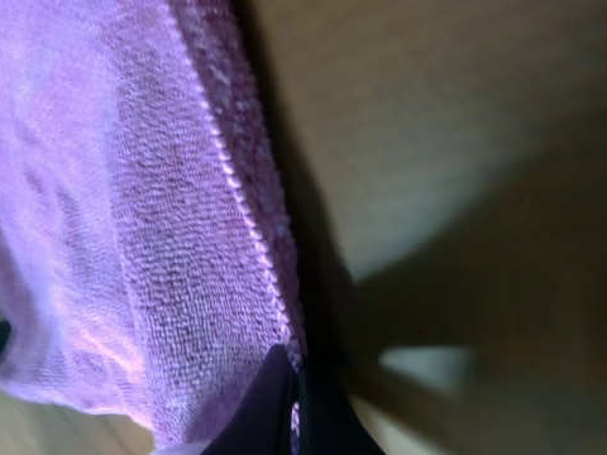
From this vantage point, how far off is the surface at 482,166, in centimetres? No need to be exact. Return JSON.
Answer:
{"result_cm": 6}
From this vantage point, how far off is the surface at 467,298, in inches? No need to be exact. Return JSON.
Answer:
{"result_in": 3}
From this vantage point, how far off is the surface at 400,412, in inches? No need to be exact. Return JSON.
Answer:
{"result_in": 3}
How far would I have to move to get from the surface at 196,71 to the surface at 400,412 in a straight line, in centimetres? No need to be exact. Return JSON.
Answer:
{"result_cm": 9}
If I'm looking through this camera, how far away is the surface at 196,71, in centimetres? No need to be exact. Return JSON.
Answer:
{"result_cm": 9}
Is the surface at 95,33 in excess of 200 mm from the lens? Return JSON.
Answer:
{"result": false}
